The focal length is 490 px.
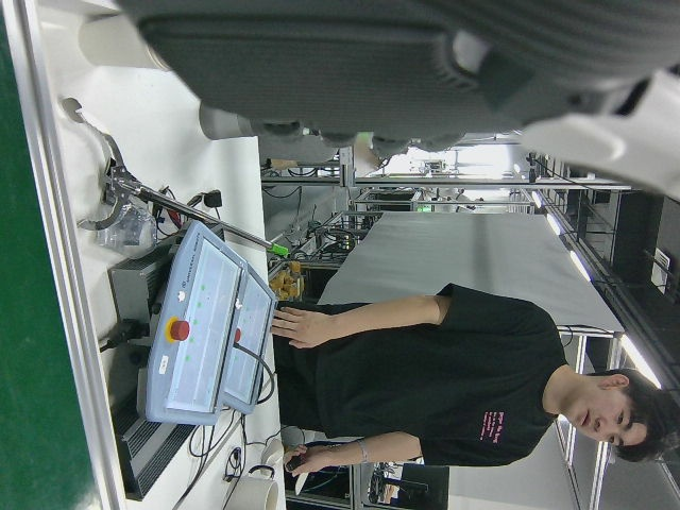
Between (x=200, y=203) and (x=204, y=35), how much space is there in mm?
878

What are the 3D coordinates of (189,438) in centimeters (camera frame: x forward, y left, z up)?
(89.8, 27.8, -33.9)

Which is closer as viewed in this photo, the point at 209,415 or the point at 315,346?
the point at 209,415

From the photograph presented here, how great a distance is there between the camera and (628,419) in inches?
42.61

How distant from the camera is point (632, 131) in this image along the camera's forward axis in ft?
0.294

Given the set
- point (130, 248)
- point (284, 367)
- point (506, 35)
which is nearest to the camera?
point (506, 35)

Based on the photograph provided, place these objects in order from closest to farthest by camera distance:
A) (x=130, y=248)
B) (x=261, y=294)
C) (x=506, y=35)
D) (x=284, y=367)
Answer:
(x=506, y=35), (x=130, y=248), (x=261, y=294), (x=284, y=367)

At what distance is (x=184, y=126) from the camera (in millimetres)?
878

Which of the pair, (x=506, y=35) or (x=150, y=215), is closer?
(x=506, y=35)

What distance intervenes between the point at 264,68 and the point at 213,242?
0.753 m

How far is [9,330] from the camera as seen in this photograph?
24.5cm

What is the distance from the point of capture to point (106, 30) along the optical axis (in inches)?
24.65

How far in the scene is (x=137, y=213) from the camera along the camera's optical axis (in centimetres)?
71.7

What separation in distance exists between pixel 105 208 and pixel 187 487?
56.9 centimetres

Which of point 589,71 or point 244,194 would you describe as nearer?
point 589,71

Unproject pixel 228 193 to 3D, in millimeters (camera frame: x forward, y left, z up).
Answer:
(1043, 239, 125)

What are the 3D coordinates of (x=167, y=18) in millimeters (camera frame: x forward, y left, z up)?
(85, 30, 40)

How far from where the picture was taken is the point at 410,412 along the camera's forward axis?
47.66 inches

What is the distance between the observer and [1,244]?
9.61 inches

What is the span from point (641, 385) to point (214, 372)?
94.0 centimetres

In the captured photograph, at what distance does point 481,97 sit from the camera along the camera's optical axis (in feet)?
0.303

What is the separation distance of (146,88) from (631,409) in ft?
3.832

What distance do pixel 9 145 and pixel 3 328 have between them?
9.5cm
